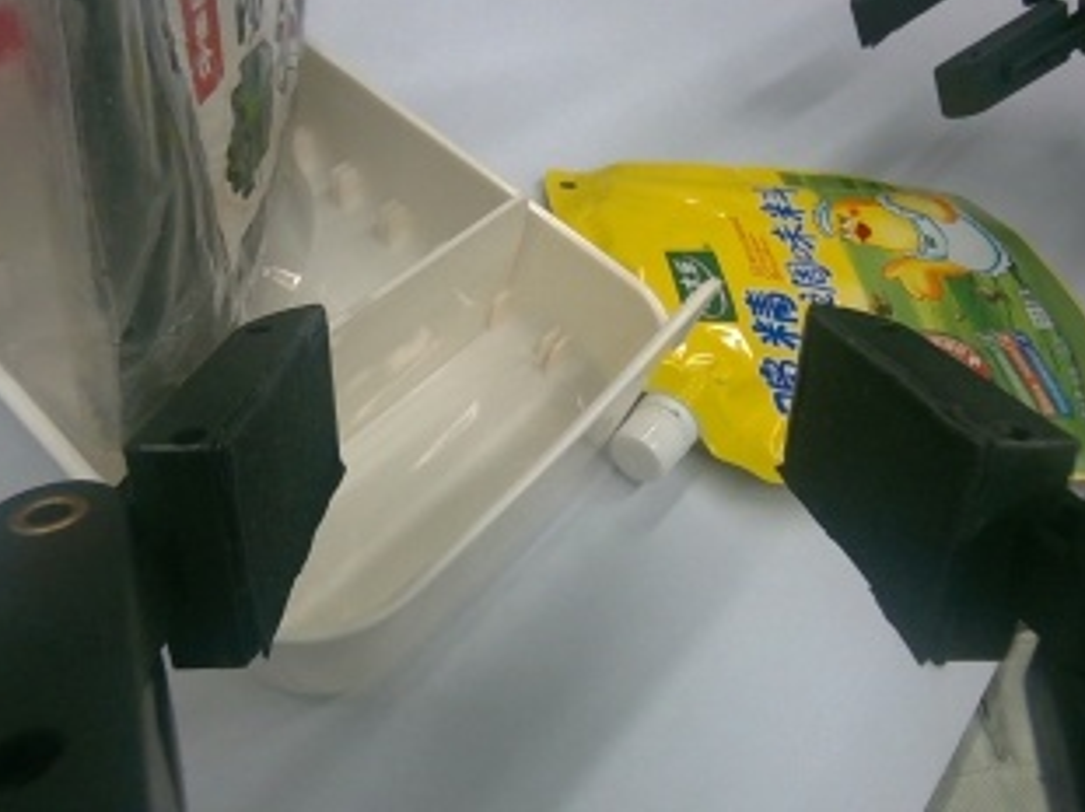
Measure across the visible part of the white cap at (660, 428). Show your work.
Actual size ≈ 2.6 cm
Edge pixels: (622, 468), (683, 406)
Apparent size = √((683 - 622)² + (468 - 406)²) = 87 px
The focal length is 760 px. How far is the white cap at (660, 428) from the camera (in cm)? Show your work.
Distance from the camera = focal length × actual size / apparent size = 760 × 2.6 / 87 = 22.7 cm
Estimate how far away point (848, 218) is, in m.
0.30
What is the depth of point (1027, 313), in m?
0.28
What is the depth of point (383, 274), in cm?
26.5
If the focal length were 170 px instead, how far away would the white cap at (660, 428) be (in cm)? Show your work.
Distance from the camera = focal length × actual size / apparent size = 170 × 2.6 / 87 = 5.1 cm
